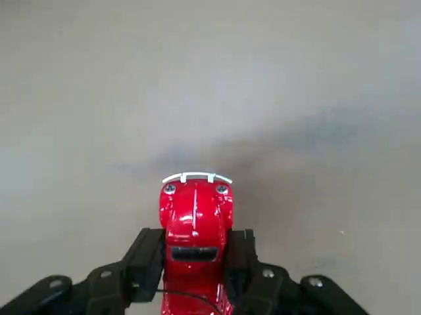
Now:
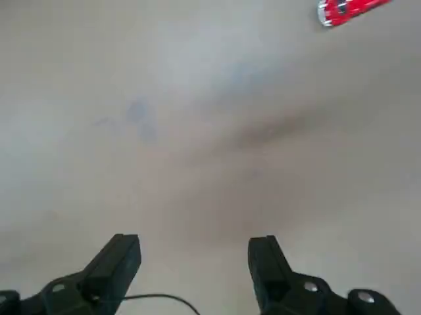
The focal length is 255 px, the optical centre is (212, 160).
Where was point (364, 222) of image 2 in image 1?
out of view
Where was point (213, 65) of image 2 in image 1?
[286, 110]
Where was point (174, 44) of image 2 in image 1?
[237, 77]
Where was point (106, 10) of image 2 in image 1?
[152, 25]
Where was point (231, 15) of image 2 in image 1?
[318, 50]
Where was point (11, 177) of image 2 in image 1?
out of view
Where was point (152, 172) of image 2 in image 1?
hidden
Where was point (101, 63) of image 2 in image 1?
[129, 91]
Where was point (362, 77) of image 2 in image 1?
out of view
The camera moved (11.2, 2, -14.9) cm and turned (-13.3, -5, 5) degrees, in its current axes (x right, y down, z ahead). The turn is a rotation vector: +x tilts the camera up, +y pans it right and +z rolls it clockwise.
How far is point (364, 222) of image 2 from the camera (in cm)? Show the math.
Match in image 1: out of view, so can't triangulate
Estimated depth: about 52.3 cm
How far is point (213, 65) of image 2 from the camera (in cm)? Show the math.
Match in image 1: (286, 110)
Lens distortion: small
Corrected for the turn = (286, 110) rotated by (13.3, 5, -5) degrees = (310, 33)
Shift in x = 310 - 213 = 97 px
Pixels from centre = 310 - 212 = 98 px
Depth = (focal length * move right - pixels from centre * move ahead) / shift = (255 * 11.2 - 98 * (-14.9)) / 97 = (2856 - (-1460.2)) / 97 = 4316.2 / 97 = 44.5 cm
